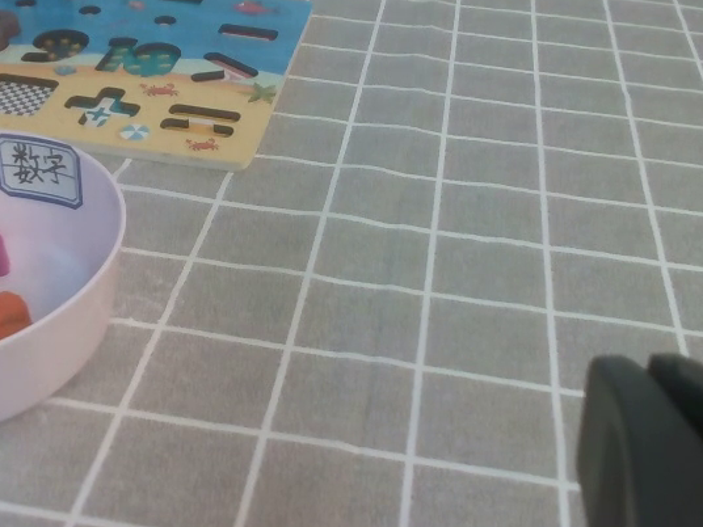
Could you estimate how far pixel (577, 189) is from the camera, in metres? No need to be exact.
0.38 metres

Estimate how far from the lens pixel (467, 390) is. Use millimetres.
283 millimetres

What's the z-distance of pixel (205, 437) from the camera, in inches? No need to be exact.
10 inches

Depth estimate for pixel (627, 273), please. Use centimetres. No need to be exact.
34 centimetres

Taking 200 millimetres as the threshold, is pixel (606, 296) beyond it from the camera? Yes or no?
yes

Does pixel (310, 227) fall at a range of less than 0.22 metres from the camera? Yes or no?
no

